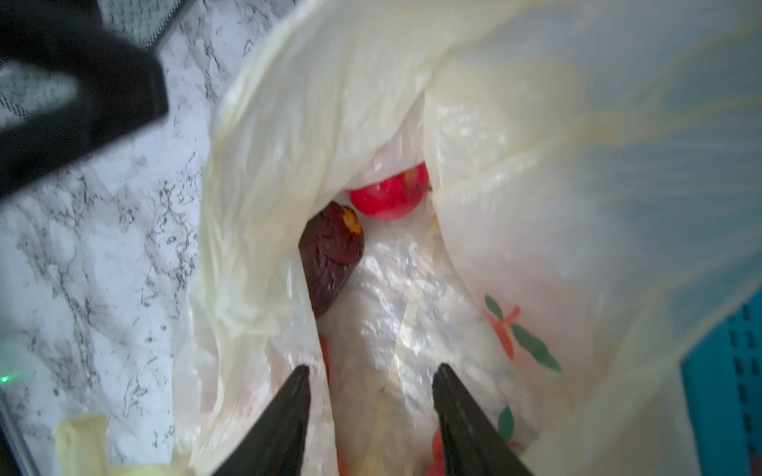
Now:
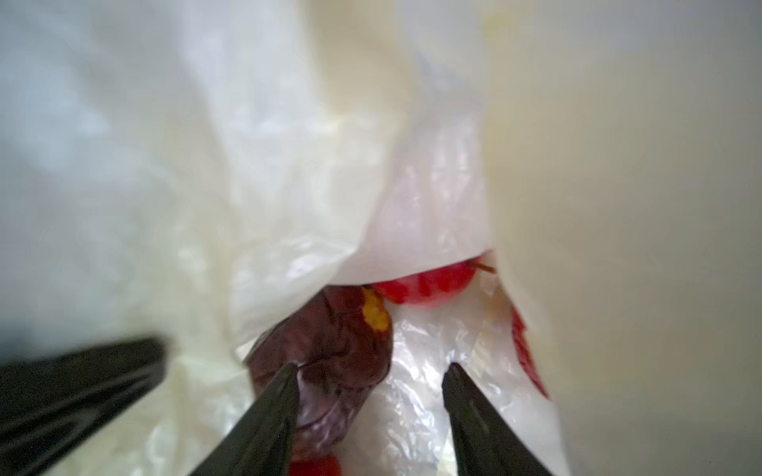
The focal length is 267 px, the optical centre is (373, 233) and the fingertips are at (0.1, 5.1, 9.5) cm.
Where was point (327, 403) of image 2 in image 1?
[320, 269]
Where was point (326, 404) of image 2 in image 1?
[320, 270]
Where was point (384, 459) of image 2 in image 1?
[358, 340]
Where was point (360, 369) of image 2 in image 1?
[339, 247]
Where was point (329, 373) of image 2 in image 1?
[321, 248]
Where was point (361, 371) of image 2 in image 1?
[340, 248]
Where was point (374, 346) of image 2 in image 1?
[350, 238]
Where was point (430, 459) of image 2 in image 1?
[391, 337]
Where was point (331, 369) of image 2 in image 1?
[323, 246]
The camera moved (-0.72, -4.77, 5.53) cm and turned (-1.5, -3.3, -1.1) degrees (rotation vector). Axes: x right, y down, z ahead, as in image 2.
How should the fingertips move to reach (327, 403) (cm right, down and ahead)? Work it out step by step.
In image 1: (320, 269)
Lens distortion: small
Corrected for the turn = (320, 269) rotated by (1.5, 3.3, 1.1) degrees = (335, 261)
Disparity in y = 261 − 403 = -142 px
Pixels from centre = 261 − 233 = 28 px
Depth = (focal length × move down − pixels from centre × move ahead) / disparity = (267 × (-4.77) − 28 × 5.53) / (-142) = (-1273.59 − 154.84) / (-142) = -1428.43 / (-142) = 10.1 cm
Right of the camera ≈ -1.7 cm
Down from the camera ≈ 6.0 cm
From the fingertips = (right, down, depth) − fingertips = (-1.7, 6.0, 10.1) − (0.1, 5.1, 9.5) = (-1.8, 0.9, 0.6) cm
Would closing now pinch that exact spot? yes
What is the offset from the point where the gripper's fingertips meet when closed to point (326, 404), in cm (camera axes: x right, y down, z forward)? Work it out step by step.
In image 1: (320, 270)
Lens distortion: small
Corrected for the turn = (320, 270) rotated by (1.5, 3.3, 1.1) degrees = (335, 262)
Disparity in y = 262 − 404 = -142 px
Pixels from centre = 262 − 233 = 29 px
Depth = (focal length × move down − pixels from centre × move ahead) / disparity = (267 × (-4.77) − 29 × 5.53) / (-142) = (-1273.59 − 160.37) / (-142) = -1433.96 / (-142) = 10.1 cm
Right of the camera ≈ -1.8 cm
Down from the camera ≈ 6.0 cm
From the fingertips = (right, down, depth) − fingertips = (-1.8, 6.0, 10.1) − (0.1, 5.1, 9.5) = (-1.9, 0.9, 0.6) cm
Would closing now pinch that exact spot? maybe
